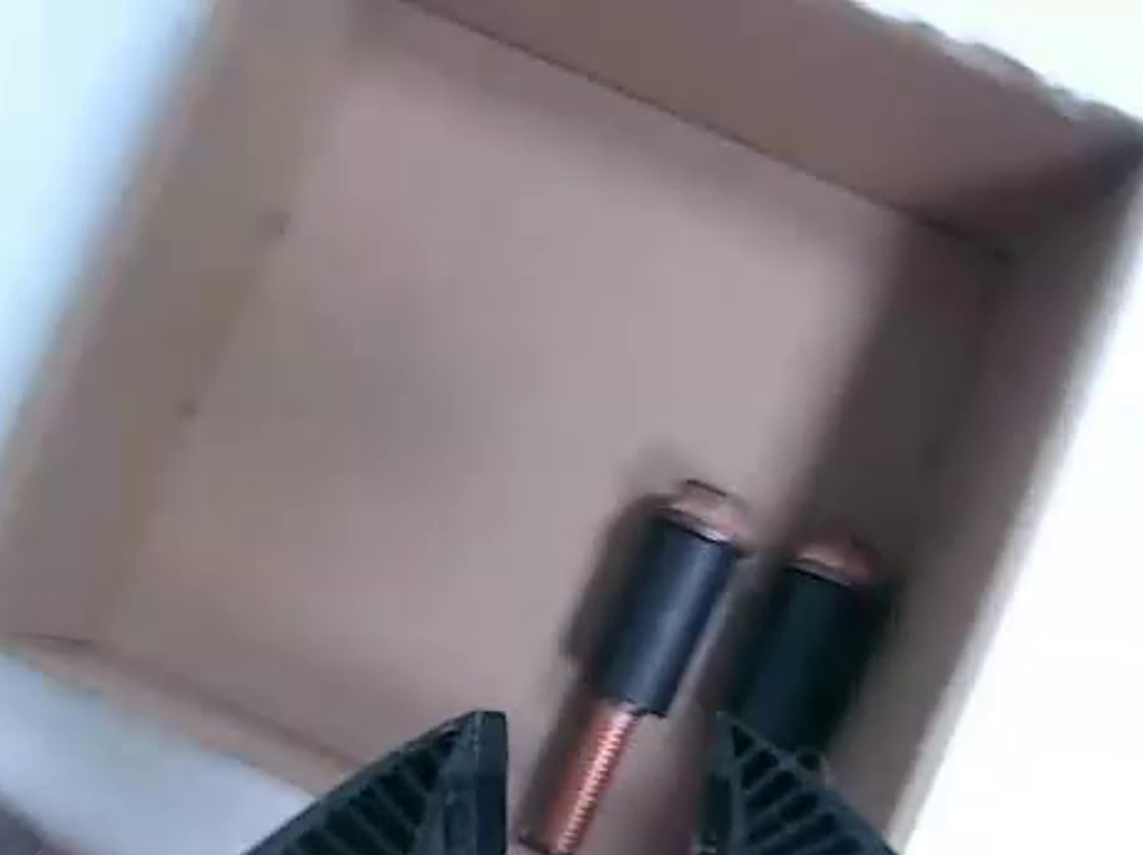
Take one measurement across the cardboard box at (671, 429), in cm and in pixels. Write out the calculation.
Actual size ≈ 15.1 cm
Edge pixels: (121, 215), (1006, 559)
Apparent size = √((1006 - 121)² + (559 - 215)²) = 950 px
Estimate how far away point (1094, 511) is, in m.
0.221
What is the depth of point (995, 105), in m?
0.182
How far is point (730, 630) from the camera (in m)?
0.215
